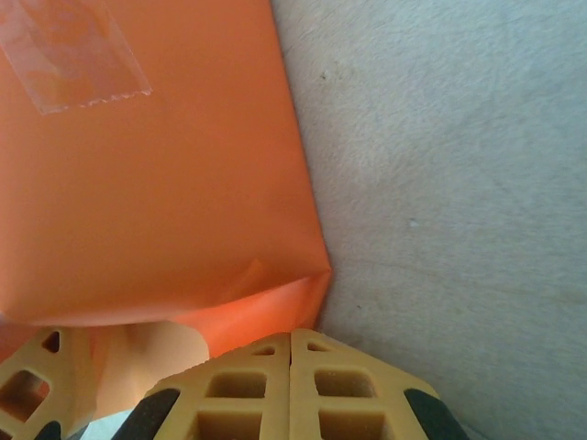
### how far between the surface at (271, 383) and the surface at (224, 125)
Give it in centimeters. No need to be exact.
approx 5 cm

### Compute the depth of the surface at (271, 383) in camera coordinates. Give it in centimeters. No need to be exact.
Somewhere near 7 cm.

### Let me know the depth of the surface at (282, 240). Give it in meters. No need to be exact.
Roughly 0.08 m from the viewpoint.

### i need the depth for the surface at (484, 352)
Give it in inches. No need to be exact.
3 in or so.

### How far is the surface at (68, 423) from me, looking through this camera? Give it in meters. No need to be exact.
I'd estimate 0.10 m.

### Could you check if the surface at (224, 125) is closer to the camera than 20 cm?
yes

